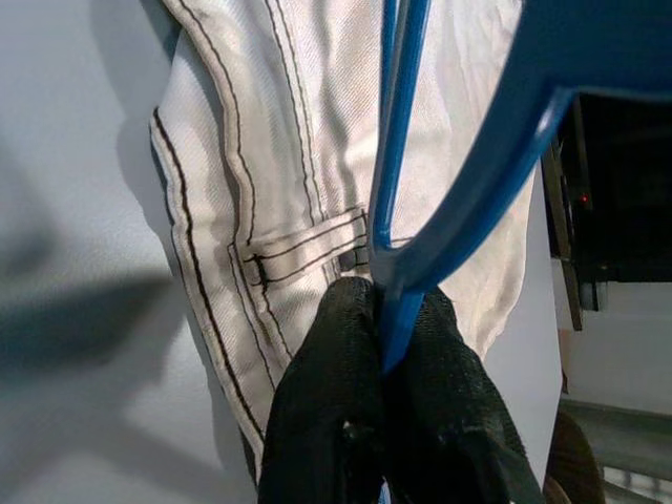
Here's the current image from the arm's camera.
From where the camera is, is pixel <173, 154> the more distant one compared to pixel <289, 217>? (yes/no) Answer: No.
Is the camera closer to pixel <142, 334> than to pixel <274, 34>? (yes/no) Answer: Yes.
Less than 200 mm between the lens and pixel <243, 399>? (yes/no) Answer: Yes.
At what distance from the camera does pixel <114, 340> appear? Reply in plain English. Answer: Pixel <114, 340> sits about 99 mm away.
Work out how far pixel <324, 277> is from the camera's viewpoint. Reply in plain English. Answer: It's roughly 139 mm from the lens.
